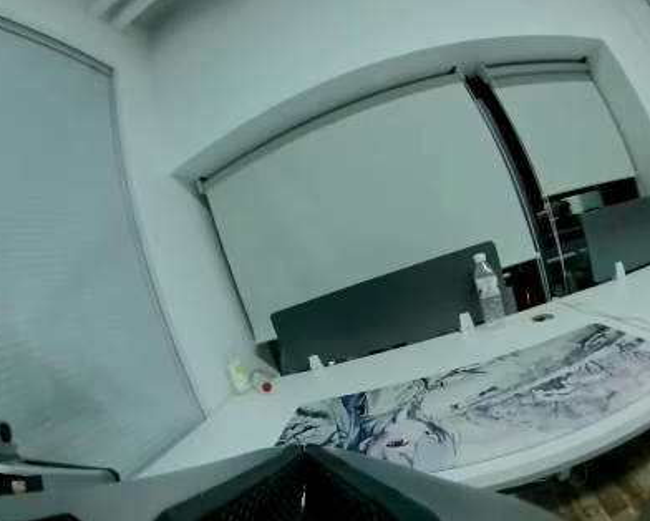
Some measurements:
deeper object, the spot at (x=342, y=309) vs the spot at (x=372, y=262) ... The spot at (x=372, y=262).
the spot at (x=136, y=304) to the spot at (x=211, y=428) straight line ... 0.446 meters.
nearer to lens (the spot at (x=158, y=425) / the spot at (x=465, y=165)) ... The spot at (x=158, y=425).
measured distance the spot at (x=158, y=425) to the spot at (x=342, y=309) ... 0.677 meters.
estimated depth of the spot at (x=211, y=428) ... 0.574 meters.
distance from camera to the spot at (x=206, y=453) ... 0.439 meters.
